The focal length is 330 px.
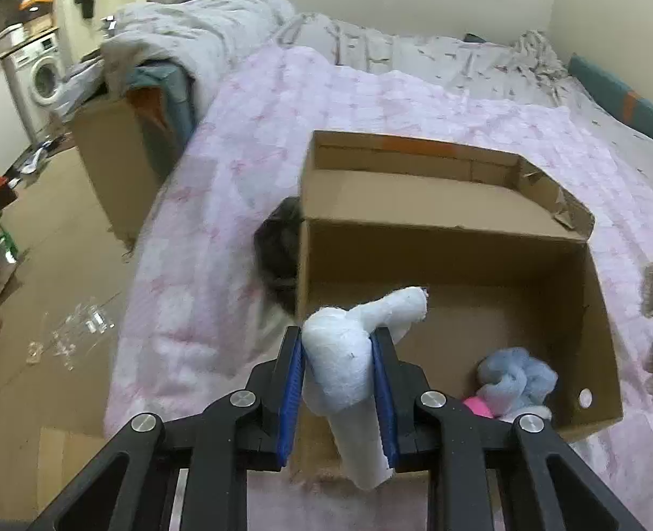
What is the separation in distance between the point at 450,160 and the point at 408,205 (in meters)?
0.165

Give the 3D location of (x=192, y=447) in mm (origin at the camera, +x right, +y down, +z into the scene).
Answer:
(-33, 45, 68)

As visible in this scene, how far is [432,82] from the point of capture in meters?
0.816

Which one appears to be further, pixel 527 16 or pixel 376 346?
pixel 527 16

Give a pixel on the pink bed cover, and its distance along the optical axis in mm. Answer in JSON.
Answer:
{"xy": [234, 206], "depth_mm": 424}

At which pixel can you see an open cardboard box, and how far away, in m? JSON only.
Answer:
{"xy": [603, 340], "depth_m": 0.222}

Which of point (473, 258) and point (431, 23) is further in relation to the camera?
point (431, 23)

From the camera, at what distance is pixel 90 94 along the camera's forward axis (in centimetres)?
57.5

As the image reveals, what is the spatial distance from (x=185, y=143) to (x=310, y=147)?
25.0 centimetres

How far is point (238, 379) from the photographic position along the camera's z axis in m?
0.304

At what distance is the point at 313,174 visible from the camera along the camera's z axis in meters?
0.371

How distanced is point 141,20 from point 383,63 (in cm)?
68.1

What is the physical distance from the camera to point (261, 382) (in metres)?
0.090

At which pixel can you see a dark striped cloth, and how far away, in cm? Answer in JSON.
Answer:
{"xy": [279, 255], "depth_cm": 35.2}

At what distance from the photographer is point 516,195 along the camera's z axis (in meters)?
0.362

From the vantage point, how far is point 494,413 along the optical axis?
0.826ft

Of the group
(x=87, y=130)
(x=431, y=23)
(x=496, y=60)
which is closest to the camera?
(x=87, y=130)

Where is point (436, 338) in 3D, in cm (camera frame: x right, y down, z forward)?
(11.0, 7.5, 31.5)

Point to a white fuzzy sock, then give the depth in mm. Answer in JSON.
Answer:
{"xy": [349, 367], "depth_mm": 104}

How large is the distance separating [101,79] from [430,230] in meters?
0.822

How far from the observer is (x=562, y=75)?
3.364ft

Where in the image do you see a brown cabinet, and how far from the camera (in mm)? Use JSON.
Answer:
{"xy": [118, 163], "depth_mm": 712}

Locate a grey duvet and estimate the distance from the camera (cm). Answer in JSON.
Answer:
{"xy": [196, 24], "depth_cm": 51.1}
